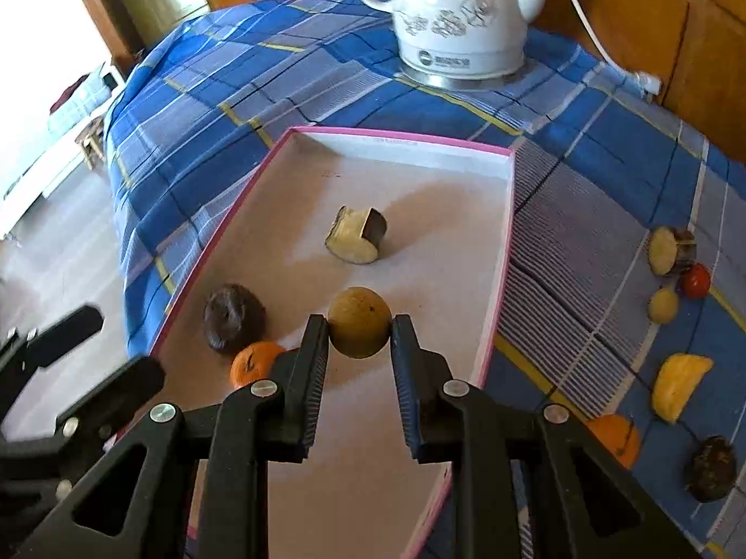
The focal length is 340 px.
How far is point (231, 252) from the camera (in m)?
0.238
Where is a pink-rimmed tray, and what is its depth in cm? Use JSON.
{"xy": [360, 502], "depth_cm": 13.6}
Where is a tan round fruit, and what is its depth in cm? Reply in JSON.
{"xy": [360, 317], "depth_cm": 11.6}
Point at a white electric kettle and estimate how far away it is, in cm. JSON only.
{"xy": [460, 5], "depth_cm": 24.4}
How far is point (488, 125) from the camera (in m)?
0.275
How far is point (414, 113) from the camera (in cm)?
30.3
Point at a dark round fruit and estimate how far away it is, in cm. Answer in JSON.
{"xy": [233, 310], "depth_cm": 19.0}
